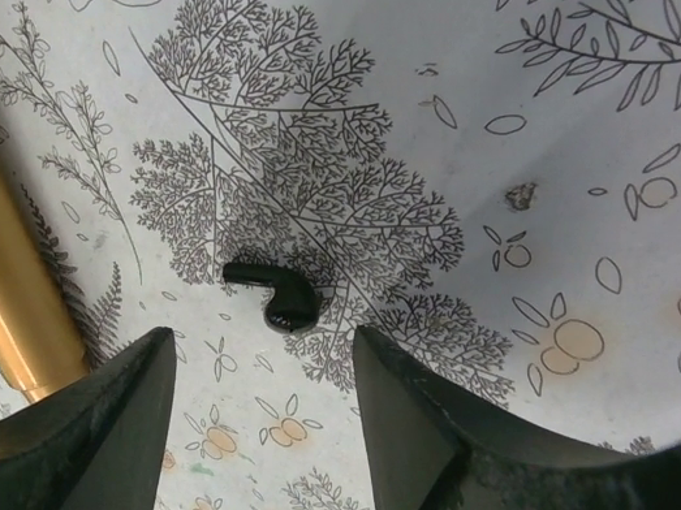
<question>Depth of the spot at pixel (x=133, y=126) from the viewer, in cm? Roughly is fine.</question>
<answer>~15 centimetres.</answer>
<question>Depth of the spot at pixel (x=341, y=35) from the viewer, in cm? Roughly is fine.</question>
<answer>~12 centimetres.</answer>
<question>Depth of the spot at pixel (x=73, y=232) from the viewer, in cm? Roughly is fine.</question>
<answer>~18 centimetres.</answer>
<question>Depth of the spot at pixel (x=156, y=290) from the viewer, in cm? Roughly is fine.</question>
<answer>~18 centimetres.</answer>
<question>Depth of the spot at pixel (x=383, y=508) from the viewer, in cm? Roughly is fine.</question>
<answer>~11 centimetres.</answer>
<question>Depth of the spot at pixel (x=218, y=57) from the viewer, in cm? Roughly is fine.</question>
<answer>~13 centimetres.</answer>
